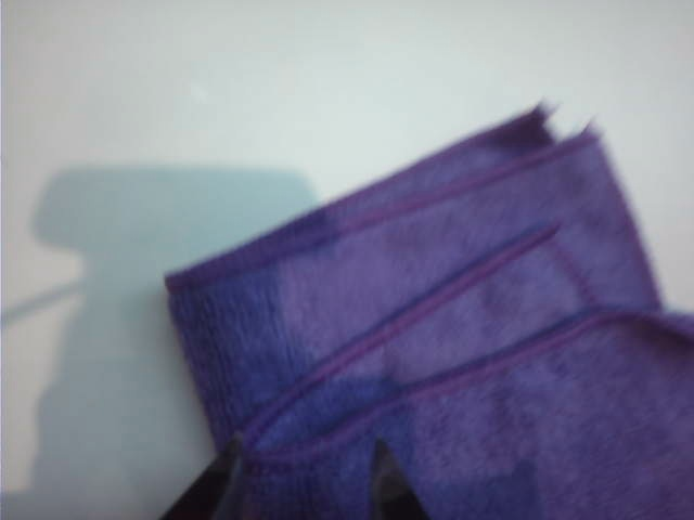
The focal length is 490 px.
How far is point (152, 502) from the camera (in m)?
0.14
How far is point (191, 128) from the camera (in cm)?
14.8
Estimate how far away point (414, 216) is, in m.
0.16
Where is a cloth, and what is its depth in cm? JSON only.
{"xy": [455, 325], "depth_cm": 15.6}
